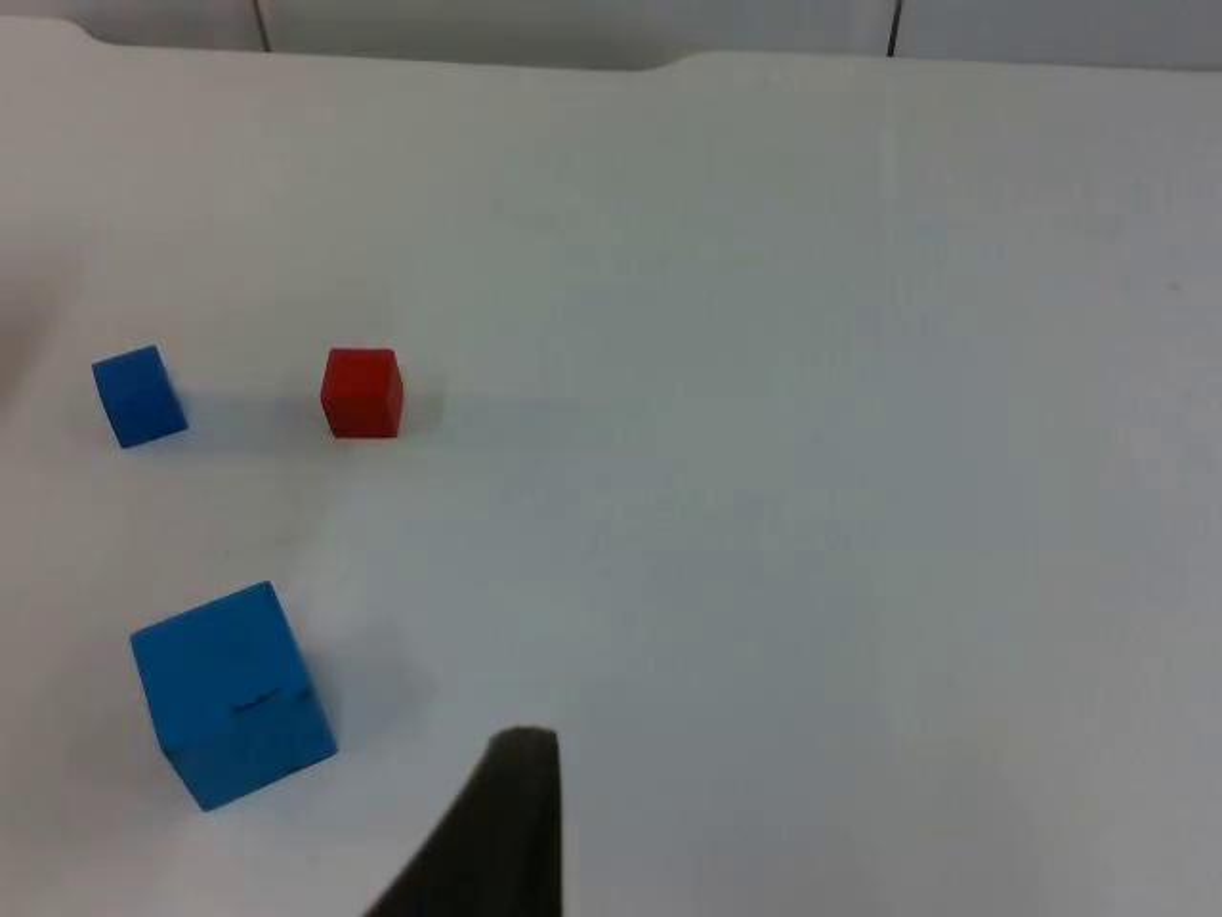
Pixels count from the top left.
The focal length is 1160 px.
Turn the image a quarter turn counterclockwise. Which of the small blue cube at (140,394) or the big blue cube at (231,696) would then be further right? The big blue cube
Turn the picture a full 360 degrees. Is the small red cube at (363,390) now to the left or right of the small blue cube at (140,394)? Right
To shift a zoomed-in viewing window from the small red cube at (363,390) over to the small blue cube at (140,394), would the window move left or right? Left
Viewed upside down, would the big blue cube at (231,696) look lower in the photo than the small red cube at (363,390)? No
